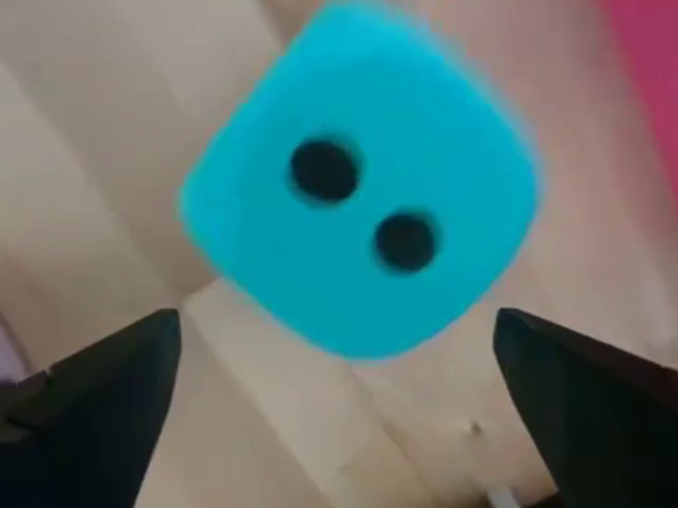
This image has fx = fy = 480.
how far away is pixel <674, 16> from the camera in this shot
Measure in cm. Digits only.
Answer: 16.9
Camera-to-pixel <263, 448> range in cm? Digits only.
Answer: 20.4
What's the depth of pixel <539, 112> in this frame in cm? Digits only.
Answer: 18.4
How far away does pixel <649, 486> sit from the point where this was shot in cm? Digits only.
Answer: 7.2
Find the depth of pixel <567, 183>. Measure in cm. Digits only.
Answer: 19.3
Work out how far pixel <15, 403> is from the camera's viewpoint. Measure in cm. Digits only.
Answer: 6.0
Estimate the camera's range to pixel <457, 433>. Measure in cm. Digits only.
Answer: 21.7
Give an estimate of the distance between pixel <263, 448> and pixel <457, 433>. Measure in cm. Digits only.
Answer: 8.5
